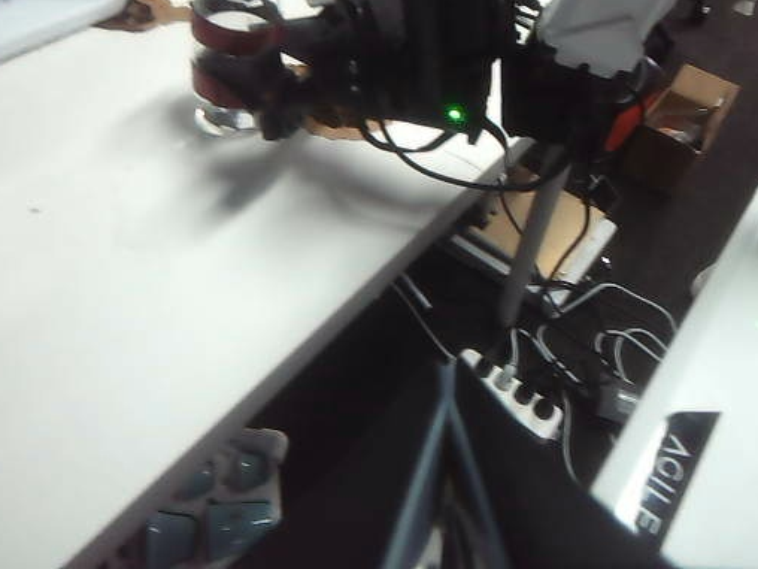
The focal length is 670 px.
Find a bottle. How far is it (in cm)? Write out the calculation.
Location: (235, 17)
Edges: (196, 42), (276, 42)
Size in pixels = 276 - 196 = 80 px
Physical size: about 5.2 cm
Distance from the camera = focal length * physical size / size in pixels = 670 * 5.2 / 80 = 43.5 cm
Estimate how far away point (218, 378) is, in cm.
40.4
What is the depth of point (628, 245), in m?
1.46
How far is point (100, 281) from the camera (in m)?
0.44
